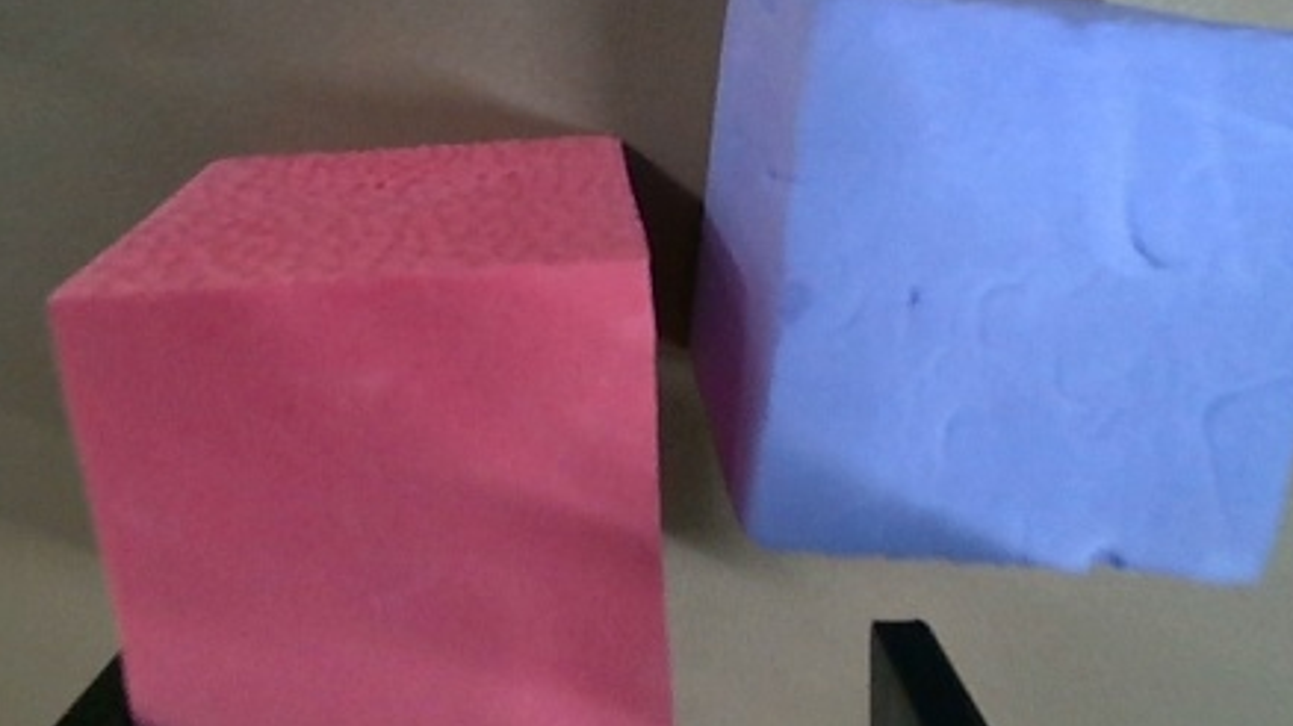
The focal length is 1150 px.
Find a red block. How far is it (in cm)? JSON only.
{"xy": [358, 379], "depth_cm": 11.2}
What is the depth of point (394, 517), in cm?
11.6
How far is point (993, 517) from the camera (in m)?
0.122
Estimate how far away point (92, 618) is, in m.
0.184
